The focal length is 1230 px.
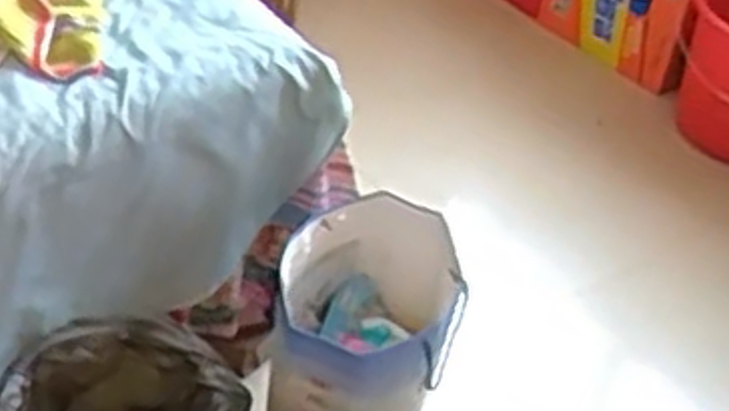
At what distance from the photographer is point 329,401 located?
141.0 cm

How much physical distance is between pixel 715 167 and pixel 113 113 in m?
1.497

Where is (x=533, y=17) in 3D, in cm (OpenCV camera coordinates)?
(37.5, -41.9, 272.8)

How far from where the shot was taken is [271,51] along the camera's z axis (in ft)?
4.998

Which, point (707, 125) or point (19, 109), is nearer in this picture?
point (19, 109)

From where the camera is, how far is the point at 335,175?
1.617 metres

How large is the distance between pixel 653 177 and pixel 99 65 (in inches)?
60.81

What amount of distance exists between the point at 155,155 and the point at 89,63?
5.51 inches

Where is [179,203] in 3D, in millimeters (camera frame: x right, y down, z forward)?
(-223, -3, 1470)

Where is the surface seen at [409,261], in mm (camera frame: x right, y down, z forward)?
(56, 70, 1544)

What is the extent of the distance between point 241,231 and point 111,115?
0.283 meters

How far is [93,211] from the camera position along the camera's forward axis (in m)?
1.441

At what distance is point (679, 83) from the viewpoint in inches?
95.90

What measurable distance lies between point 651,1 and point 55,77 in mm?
1485

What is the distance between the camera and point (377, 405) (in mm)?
1389

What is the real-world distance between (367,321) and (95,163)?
0.421 metres

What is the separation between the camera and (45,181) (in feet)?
4.553

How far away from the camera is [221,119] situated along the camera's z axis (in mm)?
1506

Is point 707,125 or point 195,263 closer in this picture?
point 195,263

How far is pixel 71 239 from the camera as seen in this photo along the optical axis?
144.0 cm
